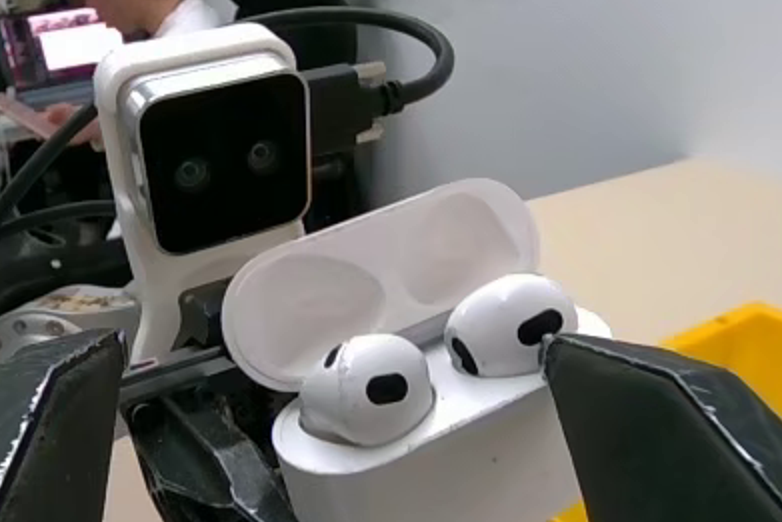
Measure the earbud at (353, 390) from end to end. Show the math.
True span ≈ 2.0 cm
Edge pixels: (303, 390), (433, 390)
Apparent span = 433 − 303 = 130 px
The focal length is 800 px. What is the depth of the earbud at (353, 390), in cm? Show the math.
Distance from the camera = focal length × true span / apparent span = 800 × 2.0 / 130 = 12.3 cm
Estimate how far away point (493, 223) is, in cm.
15.3
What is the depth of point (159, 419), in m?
0.166
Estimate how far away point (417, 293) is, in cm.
15.2
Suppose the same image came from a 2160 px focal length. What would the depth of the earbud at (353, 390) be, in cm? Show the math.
Distance from the camera = focal length × true span / apparent span = 2160 × 2.0 / 130 = 33.2 cm
